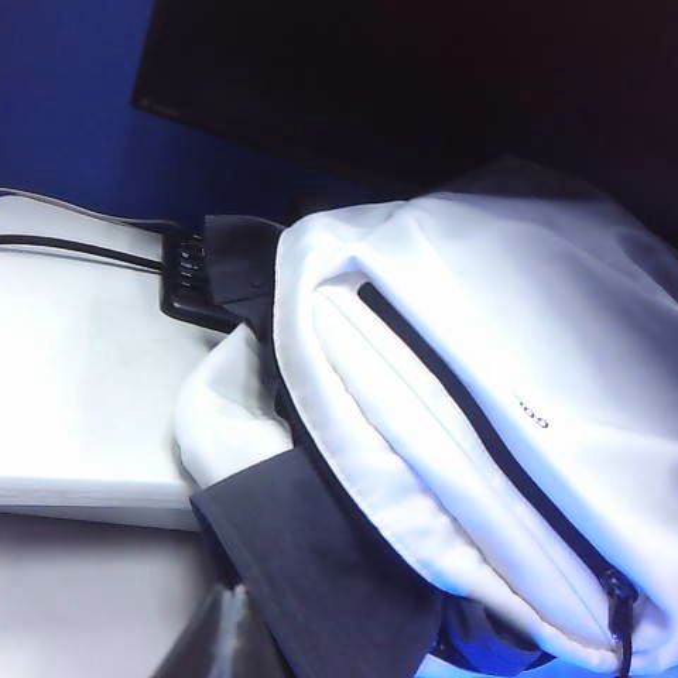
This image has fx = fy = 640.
Would the white slab at column 28, row 382 have to shift to the right or to the left to be centred horizontally in the shot?
Answer:
Right.
Relative to the gripper, is the black power strip at column 209, row 276 on the right or the left in this photo?
Answer:
Left.
quick one: gripper goes right, does it move away from the gray clothes at column 318, row 565?
Answer:
No.
